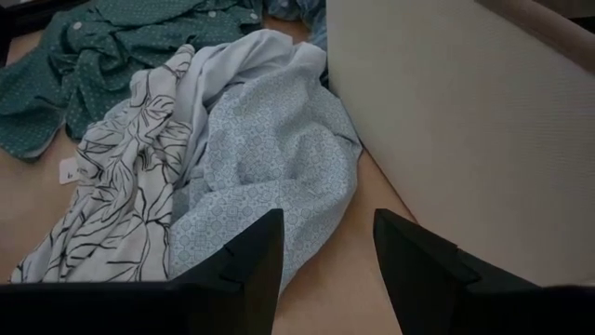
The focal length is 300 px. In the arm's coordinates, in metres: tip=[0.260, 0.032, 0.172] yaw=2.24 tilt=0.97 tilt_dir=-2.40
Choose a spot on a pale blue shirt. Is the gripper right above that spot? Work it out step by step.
Pale blue shirt: at (270, 159)
Going straight down, the gripper lands at: (335, 310)
Offset right in the image ≈ -0.044 m
Offset up in the image ≈ 0.096 m
Image right, in the arm's axes = (cos(yaw), sin(yaw)) = (cos(2.24), sin(2.24)) = (-0.620, 0.784)
Image up, in the arm's axes = (-sin(yaw), cos(yaw)) = (-0.784, -0.620)
Move = offset right × image right + offset up × image up = -0.044 × (-0.620, 0.784) + 0.096 × (-0.784, -0.620) = (-0.048, -0.094) m
Target = tip + move = (0.260, 0.032) + (-0.048, -0.094) = (0.212, -0.062) m
Distance to move = √((-0.048)² + (-0.094)²) = 0.106 m
Lined up (within 0.02 m)? 0.106 ≥ 0.02, so no
